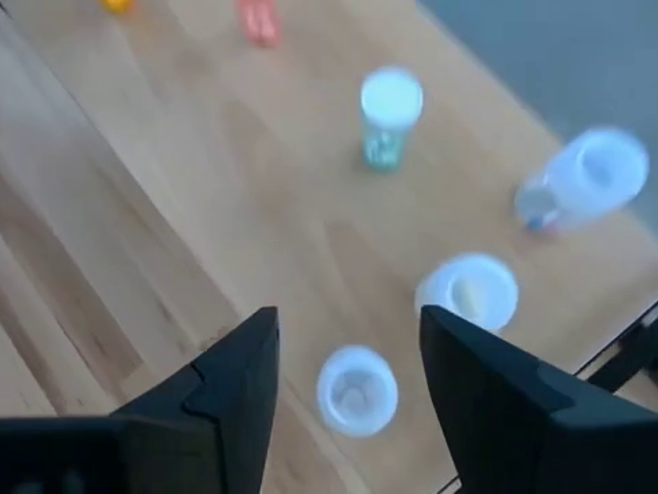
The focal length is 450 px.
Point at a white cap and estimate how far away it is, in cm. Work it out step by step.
Position in the image: (392, 98)
Edges: (361, 98), (422, 98)
Size in pixels = 422 − 361 = 61 px
Physical size ≈ 2.6 cm
Depth = focal length × physical size / size in pixels = 450 × 2.6 / 61 = 19.2 cm
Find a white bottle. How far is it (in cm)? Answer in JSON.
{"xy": [590, 180], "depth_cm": 18.1}
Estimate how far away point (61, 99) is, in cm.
43.4
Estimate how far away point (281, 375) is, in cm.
23.3
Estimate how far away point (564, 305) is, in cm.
22.8
